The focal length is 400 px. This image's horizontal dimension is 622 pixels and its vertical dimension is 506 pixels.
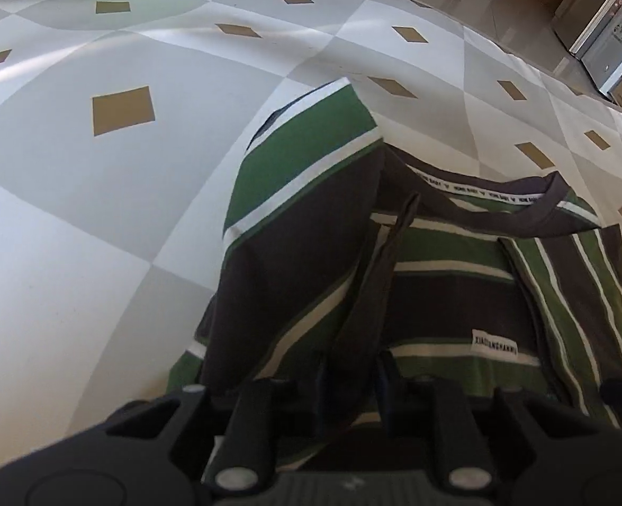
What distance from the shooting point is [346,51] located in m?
0.401

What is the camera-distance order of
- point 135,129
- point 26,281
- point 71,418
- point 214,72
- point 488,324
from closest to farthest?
point 71,418, point 26,281, point 488,324, point 135,129, point 214,72

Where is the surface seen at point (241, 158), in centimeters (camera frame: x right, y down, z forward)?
(-4.3, -5.7, 23.2)

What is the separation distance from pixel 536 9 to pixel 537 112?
3.343m

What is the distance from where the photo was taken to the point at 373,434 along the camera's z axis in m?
0.147

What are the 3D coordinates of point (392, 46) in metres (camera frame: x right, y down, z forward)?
(0.095, -0.259, 0.437)

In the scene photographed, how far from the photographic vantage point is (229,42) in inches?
12.28

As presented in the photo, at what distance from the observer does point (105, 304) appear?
0.164 m

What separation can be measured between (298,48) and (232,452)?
0.385 meters

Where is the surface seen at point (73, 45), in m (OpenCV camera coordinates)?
(-0.202, -0.172, 0.253)

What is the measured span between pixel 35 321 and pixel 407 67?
0.433 meters

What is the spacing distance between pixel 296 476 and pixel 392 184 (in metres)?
0.198

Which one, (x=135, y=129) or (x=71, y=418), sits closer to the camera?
(x=71, y=418)

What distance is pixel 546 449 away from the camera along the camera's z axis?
0.191 ft

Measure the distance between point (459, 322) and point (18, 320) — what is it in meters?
0.218

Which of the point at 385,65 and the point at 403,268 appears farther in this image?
the point at 385,65

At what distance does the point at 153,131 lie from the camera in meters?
0.229

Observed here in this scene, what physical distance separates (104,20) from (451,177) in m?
0.386

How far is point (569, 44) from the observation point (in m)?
1.941

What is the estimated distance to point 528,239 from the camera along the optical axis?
24.1 cm

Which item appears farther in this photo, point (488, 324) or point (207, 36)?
point (207, 36)

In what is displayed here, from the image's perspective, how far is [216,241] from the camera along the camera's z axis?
0.647 ft

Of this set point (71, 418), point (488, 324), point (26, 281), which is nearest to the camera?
point (71, 418)
